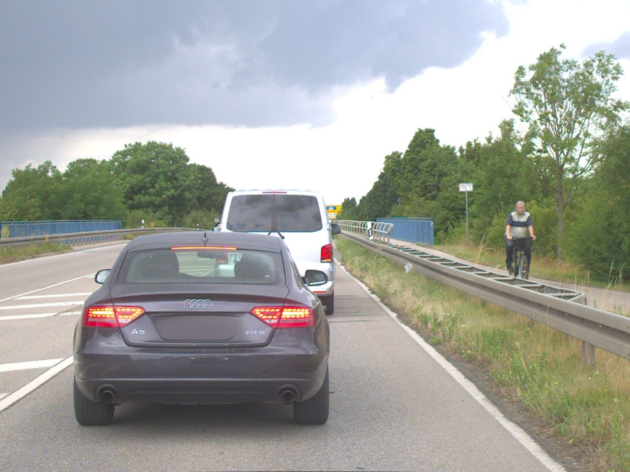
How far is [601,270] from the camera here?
105ft

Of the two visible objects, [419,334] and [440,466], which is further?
[419,334]

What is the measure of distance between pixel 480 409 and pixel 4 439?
3.80m

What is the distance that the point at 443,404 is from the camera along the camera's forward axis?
11.1 m

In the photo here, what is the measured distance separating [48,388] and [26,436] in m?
2.68

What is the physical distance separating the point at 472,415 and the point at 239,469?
281cm

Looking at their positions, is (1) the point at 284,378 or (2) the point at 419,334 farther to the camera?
(2) the point at 419,334

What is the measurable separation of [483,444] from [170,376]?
2169 mm

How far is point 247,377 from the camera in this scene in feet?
28.7

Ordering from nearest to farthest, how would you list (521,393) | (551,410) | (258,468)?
(258,468), (551,410), (521,393)

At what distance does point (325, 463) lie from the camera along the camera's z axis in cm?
832

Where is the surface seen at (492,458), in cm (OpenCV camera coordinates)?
(114, 142, 865)

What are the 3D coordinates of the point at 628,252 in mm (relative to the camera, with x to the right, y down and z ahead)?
(7198, 380, 31048)

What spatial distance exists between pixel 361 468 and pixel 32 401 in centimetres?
386

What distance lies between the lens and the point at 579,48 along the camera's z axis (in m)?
39.6

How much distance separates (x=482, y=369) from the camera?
13.5m

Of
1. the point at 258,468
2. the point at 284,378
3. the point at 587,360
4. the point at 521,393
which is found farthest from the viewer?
the point at 587,360

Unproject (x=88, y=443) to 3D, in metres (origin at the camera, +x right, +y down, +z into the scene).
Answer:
(-1.53, 1.39, 9.10)

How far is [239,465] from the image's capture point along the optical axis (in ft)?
27.0

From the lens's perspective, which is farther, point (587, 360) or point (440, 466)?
point (587, 360)

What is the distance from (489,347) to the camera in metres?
13.8

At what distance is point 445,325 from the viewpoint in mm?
16878

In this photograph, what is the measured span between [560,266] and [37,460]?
30.4 metres
